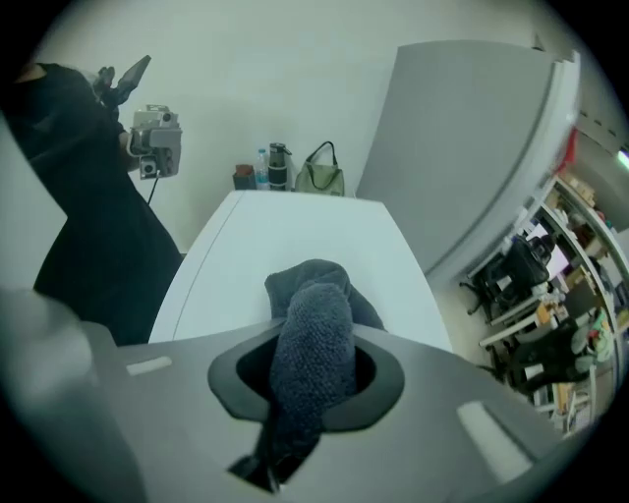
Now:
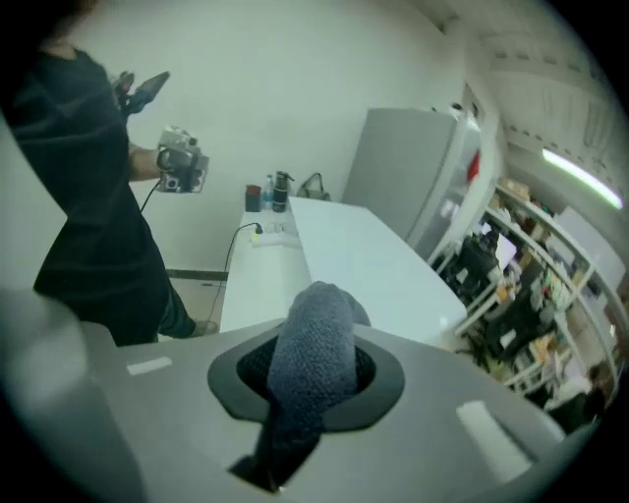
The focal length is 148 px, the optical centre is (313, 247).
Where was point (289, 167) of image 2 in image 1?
[289, 136]
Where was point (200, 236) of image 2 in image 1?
[204, 222]
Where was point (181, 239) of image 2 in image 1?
[186, 225]
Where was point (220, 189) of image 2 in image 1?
[212, 172]
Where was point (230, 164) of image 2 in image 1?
[216, 142]
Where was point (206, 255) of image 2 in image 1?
hidden
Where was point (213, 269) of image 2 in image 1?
hidden
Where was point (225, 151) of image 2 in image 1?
[209, 128]
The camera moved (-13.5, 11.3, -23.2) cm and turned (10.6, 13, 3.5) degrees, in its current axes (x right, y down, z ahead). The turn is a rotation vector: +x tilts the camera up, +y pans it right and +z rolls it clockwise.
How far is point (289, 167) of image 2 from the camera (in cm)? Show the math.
In image 1: (289, 136)
Lens distortion: too large to triangulate
Depth ≈ 86.7 cm
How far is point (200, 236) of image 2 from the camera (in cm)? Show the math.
In image 1: (204, 222)
Lens distortion: too large to triangulate
Depth ≈ 97.5 cm
